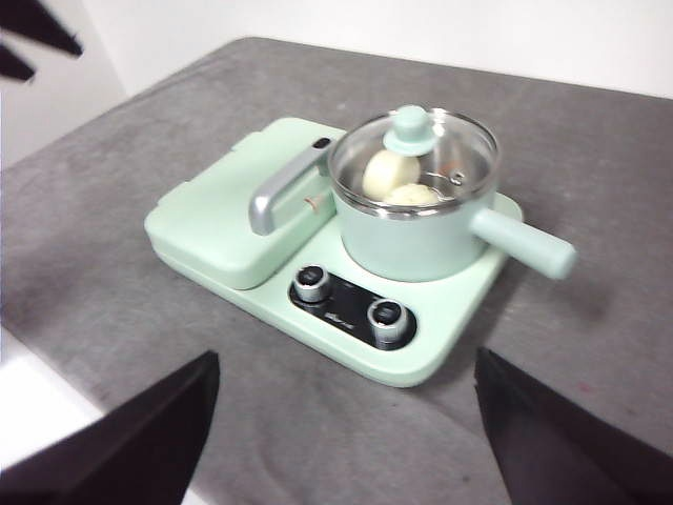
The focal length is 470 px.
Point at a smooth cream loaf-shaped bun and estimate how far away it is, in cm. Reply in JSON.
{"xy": [389, 170], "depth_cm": 46.0}
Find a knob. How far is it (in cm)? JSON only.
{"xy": [311, 279], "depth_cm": 44.1}
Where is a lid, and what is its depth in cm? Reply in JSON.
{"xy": [398, 152], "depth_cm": 41.7}
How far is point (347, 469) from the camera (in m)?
0.388
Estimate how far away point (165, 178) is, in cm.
73.4
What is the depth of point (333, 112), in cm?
81.5
